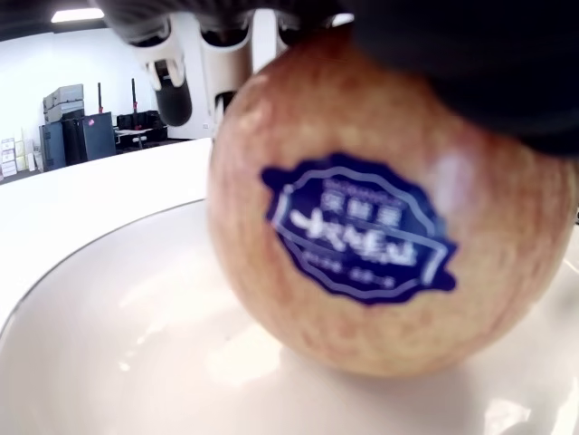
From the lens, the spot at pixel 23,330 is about 11 cm away.
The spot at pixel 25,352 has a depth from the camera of 10 cm.
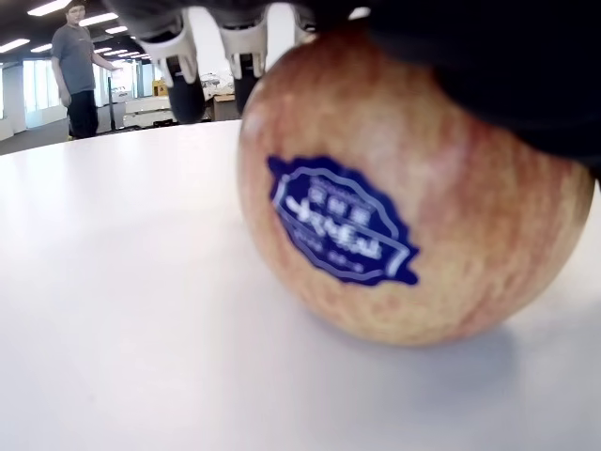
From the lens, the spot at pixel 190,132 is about 43 cm away.
